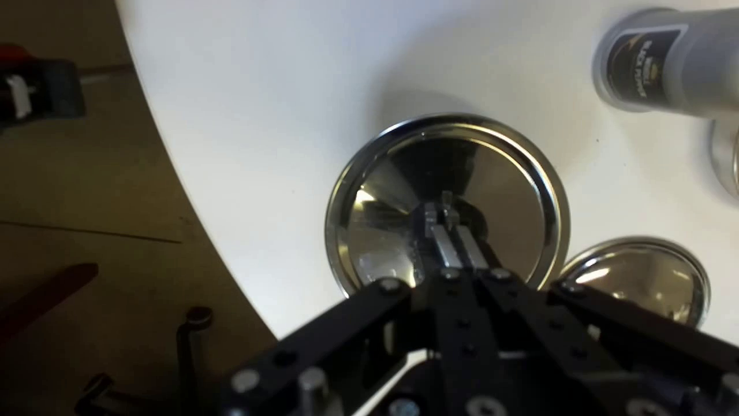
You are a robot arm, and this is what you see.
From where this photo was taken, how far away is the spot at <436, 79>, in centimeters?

20.2 cm

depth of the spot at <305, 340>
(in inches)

3.9 in

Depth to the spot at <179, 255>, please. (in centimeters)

117.9 cm

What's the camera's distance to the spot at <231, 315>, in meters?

1.250 m

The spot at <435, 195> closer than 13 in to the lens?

yes

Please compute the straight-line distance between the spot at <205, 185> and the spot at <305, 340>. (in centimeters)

15.4 cm

